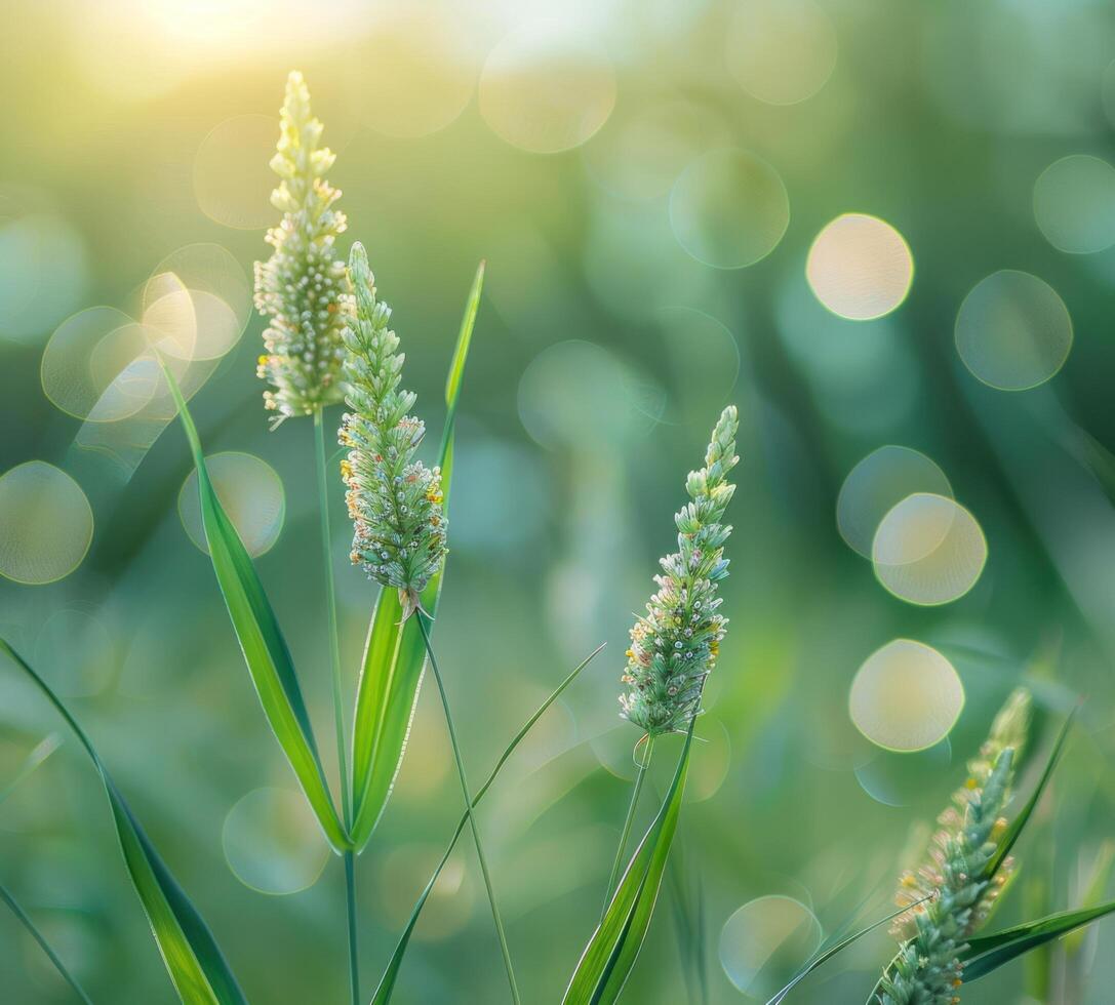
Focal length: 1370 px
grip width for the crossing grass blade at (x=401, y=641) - 1.0 centimeters
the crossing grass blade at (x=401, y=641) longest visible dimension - 11.2 centimeters
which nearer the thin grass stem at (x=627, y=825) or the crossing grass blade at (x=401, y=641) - The thin grass stem
